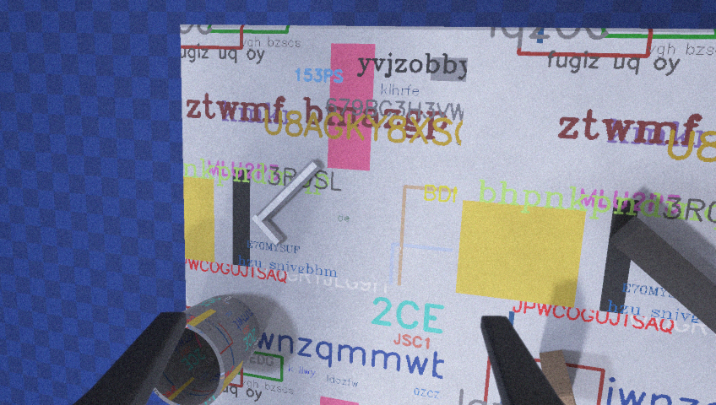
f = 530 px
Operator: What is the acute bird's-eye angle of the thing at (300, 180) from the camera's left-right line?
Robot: 44 degrees
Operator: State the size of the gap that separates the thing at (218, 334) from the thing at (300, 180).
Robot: 5 centimeters
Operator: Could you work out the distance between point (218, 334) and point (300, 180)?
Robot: 10 centimeters
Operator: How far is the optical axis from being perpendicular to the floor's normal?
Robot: 72 degrees
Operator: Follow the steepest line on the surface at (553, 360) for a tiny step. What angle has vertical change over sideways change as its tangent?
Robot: 90 degrees
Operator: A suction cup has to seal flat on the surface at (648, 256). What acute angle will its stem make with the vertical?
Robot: 0 degrees
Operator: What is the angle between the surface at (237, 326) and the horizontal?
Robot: 86 degrees
